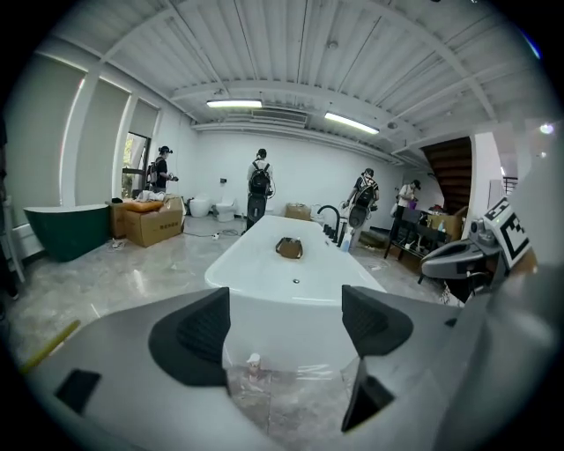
<question>How far do you reckon the walls located at column 300, row 172 is from the surface at column 363, row 261? Don't guess: give "N/A" if it isn't shown.</question>
<answer>Straight-line distance, the walls located at column 300, row 172 to the surface at column 363, row 261: 2.7 meters.</answer>
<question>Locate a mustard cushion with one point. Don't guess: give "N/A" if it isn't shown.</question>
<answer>N/A</answer>
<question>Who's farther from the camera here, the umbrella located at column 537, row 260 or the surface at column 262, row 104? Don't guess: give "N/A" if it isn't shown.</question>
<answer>N/A</answer>
<question>What's the camera's distance to the surface at column 278, row 123?</question>
<answer>The camera is separated from the surface at column 278, row 123 by 2.7 meters.</answer>
